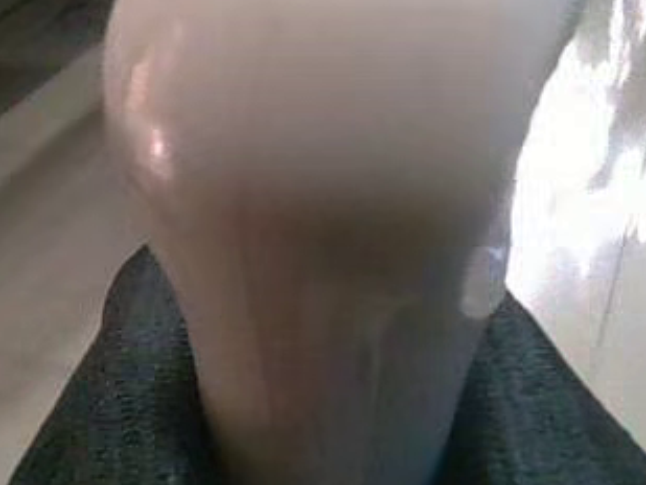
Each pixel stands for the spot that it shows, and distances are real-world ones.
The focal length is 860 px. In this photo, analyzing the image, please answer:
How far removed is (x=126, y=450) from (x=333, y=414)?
0.052ft

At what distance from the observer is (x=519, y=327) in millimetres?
76

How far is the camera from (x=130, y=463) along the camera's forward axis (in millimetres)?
62

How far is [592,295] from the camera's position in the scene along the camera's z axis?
1.161 metres

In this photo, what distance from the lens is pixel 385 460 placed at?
0.063 m

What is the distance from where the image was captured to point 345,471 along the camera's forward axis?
0.063m

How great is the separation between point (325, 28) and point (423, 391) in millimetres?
26

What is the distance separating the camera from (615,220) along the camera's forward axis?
127.8 cm

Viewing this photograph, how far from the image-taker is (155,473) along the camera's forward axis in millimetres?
62

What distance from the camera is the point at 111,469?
2.40 inches

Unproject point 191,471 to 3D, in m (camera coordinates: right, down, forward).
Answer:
(-0.010, 0.017, 0.064)

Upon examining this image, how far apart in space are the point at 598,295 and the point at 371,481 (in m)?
1.153

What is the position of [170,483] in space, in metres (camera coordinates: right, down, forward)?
(-0.011, 0.018, 0.062)

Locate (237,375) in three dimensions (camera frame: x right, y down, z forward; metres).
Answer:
(-0.006, 0.009, 0.059)

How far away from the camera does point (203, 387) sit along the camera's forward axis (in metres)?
0.063
